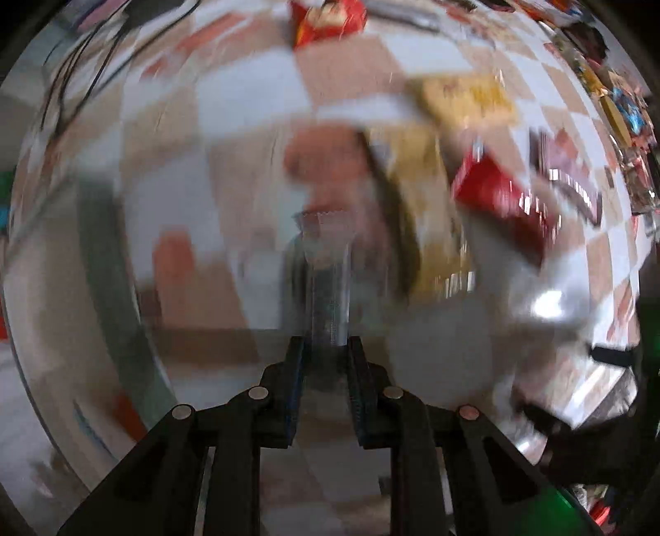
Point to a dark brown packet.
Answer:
(565,169)

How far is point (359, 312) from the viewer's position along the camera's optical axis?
0.135m

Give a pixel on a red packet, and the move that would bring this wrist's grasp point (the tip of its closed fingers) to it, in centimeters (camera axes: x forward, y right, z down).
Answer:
(499, 198), offset (-1.0, 10.5, -8.4)

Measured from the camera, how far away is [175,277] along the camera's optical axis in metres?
0.132

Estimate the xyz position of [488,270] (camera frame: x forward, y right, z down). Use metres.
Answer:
(0.134, 0.101, -0.006)

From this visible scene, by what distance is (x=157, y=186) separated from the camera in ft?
0.421

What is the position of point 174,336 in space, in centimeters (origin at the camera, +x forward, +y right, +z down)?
(13.4, -9.2, 3.5)

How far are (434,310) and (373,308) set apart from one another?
37 mm

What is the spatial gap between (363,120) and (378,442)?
0.156m

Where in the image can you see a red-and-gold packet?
[325, 16]

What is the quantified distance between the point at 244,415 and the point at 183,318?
93 millimetres

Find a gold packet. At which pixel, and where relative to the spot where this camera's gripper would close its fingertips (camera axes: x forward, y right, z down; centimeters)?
(417, 185), offset (-0.5, 5.0, -8.6)

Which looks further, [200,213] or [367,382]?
[200,213]

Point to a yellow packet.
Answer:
(466, 98)

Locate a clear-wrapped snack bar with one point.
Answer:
(327, 268)

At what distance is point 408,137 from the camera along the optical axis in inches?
4.88

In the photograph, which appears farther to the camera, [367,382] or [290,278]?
[290,278]

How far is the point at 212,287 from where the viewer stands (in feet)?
0.437

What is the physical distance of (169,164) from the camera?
12.8 cm

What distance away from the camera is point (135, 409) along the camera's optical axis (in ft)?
0.444

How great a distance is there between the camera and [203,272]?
0.435 feet

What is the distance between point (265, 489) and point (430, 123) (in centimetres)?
28.3
